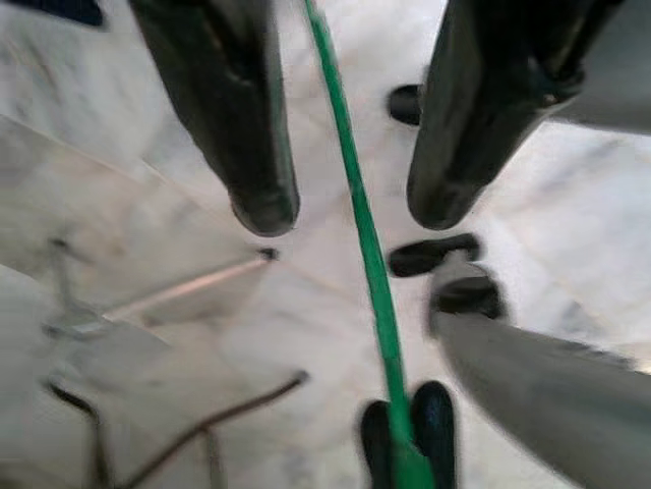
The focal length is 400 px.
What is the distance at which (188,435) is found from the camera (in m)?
0.765

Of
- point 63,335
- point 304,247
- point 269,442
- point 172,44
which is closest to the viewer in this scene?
point 172,44

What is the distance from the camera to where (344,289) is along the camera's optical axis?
851mm

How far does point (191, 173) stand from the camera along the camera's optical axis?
2.580 feet

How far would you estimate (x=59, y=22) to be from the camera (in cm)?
71.3

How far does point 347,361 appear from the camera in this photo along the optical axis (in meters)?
0.907

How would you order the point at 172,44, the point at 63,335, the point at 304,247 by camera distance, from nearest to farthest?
the point at 172,44, the point at 63,335, the point at 304,247

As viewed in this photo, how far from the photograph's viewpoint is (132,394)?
0.942 m

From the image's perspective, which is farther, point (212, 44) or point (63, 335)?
point (63, 335)

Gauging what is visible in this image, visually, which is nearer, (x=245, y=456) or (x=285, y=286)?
(x=285, y=286)

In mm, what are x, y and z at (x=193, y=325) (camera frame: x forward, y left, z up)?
(892, 292, -167)

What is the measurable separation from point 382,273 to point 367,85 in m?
0.708

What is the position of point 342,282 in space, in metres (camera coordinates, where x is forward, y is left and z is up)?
(0.846, -0.033, -0.068)

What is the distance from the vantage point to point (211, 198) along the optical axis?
2.622 feet

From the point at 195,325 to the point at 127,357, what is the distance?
0.184 meters

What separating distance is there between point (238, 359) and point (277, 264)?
24.8 centimetres

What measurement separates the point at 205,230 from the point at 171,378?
370mm

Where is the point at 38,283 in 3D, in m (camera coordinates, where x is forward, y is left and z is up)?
(0.893, 0.642, -0.076)

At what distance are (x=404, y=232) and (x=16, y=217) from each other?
2.711ft

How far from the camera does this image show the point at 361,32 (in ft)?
2.310

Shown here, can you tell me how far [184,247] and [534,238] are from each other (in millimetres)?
706

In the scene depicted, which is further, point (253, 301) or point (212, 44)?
point (253, 301)

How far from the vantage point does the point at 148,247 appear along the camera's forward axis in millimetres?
848
